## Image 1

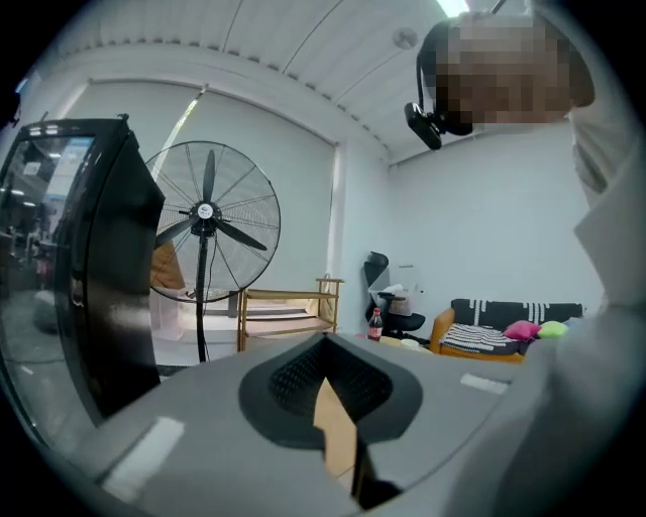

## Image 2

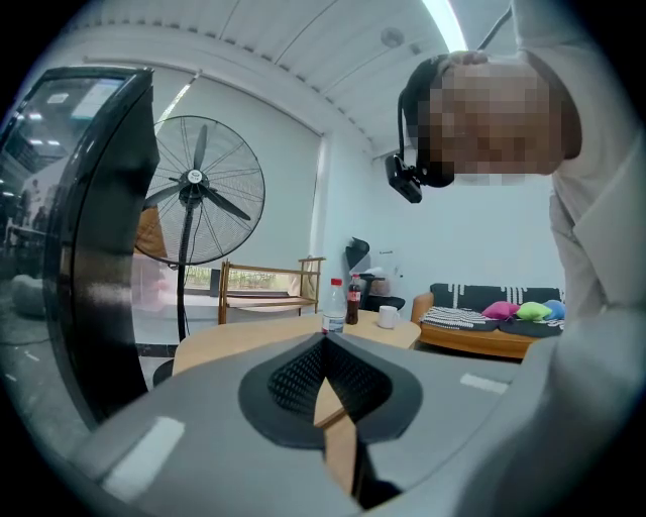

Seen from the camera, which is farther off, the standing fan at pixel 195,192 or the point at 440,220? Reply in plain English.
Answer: The more distant is the point at 440,220.
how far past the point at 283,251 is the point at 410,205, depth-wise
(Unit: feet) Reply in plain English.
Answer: Depth difference is 1.5 ft.
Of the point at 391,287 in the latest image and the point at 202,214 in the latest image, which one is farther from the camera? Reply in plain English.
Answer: The point at 391,287 in the latest image is deeper.
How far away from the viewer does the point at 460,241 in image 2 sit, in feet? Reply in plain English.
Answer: I'd estimate 4.8 ft.
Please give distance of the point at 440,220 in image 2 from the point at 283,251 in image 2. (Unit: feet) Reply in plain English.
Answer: Somewhere around 6.4 ft.
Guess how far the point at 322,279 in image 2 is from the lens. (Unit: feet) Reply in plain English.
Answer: Around 5.2 ft.
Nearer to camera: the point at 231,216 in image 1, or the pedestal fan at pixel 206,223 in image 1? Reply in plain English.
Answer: the pedestal fan at pixel 206,223 in image 1
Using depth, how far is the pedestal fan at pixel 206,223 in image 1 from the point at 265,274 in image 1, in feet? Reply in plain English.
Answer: About 2.5 ft, straight-line.
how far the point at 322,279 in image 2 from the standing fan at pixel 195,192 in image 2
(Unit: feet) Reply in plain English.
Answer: It's about 4.2 ft.
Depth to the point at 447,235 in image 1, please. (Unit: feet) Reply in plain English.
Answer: I'd say 5.2 ft.
